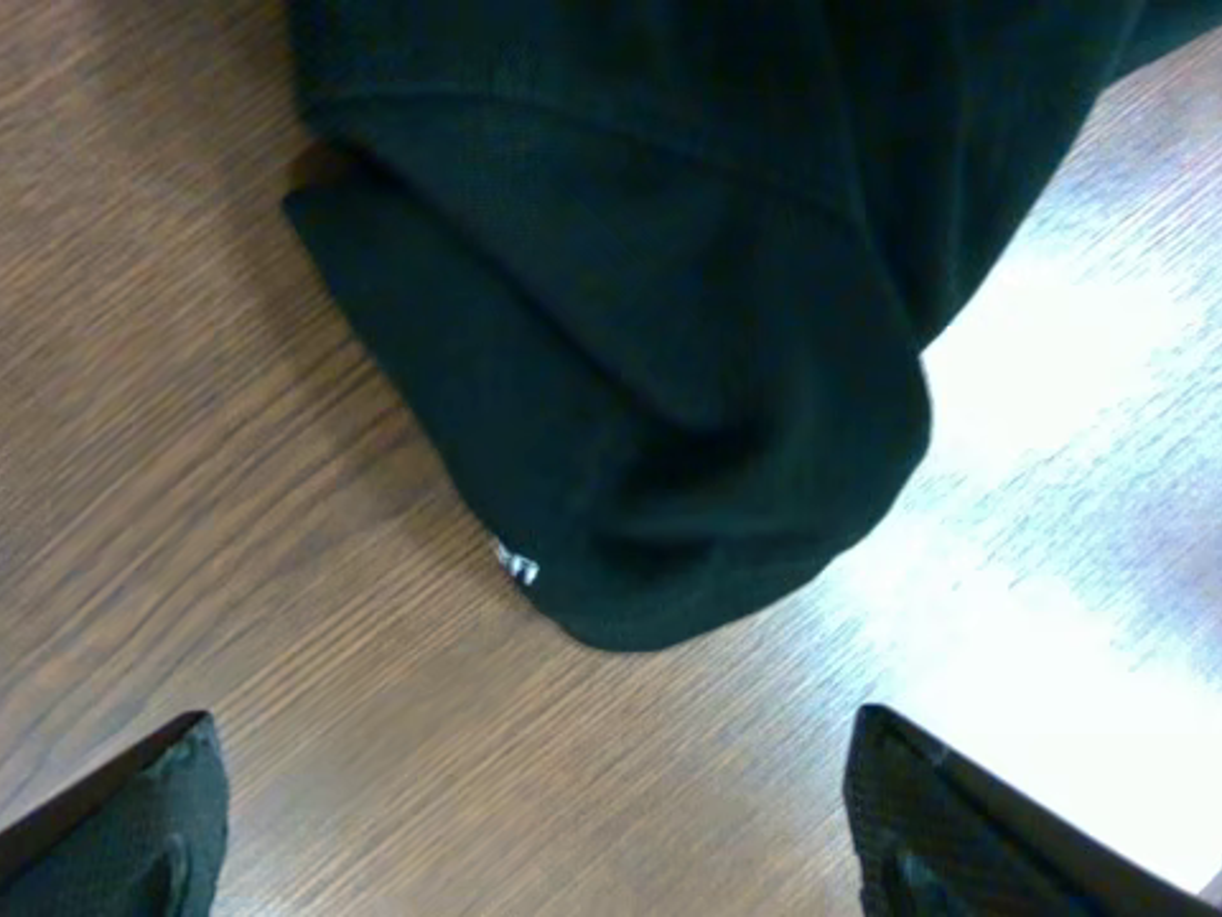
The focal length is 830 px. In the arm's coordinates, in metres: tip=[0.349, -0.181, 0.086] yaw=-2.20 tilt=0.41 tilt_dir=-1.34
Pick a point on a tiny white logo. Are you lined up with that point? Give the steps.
Tiny white logo: pixel (525, 571)
Spot straight below the gripper: (422, 544)
Error right in the image ≈ 0.018 m
Error up in the image ≈ -0.001 m
Image right, in the arm's axes = (cos(yaw), sin(yaw)) = (cos(-2.20), sin(-2.20)) = (-0.589, -0.808)
Image up, in the arm's axes = (-sin(yaw), cos(yaw)) = (0.808, -0.589)
Move = error right * image right + error up * image up = 0.018 * (-0.589, -0.808) + (-0.001) * (0.808, -0.589) = (-0.011, -0.014) m
New position = tip + move = (0.349, -0.181) + (-0.011, -0.014) = (0.338, -0.195) m
Distance to move = sqrt((-0.011)^2 + (-0.014)^2) = 0.018 m
Lined up (within 0.02 m)? 0.018 < 0.02, so yes
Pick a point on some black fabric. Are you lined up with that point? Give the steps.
Black fabric: pixel (655, 238)
Spot straight below the gripper: (422, 544)
Error right in the image ≈ 0.040 m
Error up in the image ≈ 0.066 m
Image right, in the arm's axes = (cos(yaw), sin(yaw)) = (cos(-2.20), sin(-2.20)) = (-0.589, -0.808)
Image up, in the arm's axes = (-sin(yaw), cos(yaw)) = (0.808, -0.589)
Move = error right * image right + error up * image up = 0.040 * (-0.589, -0.808) + 0.066 * (0.808, -0.589) = (0.030, -0.071) m
New position = tip + move = (0.349, -0.181) + (0.030, -0.071) = (0.379, -0.252) m
Distance to move = sqrt(0.030^2 + (-0.071)^2) = 0.077 m
Lined up (within 0.02 m)? 0.077 >= 0.02, so no
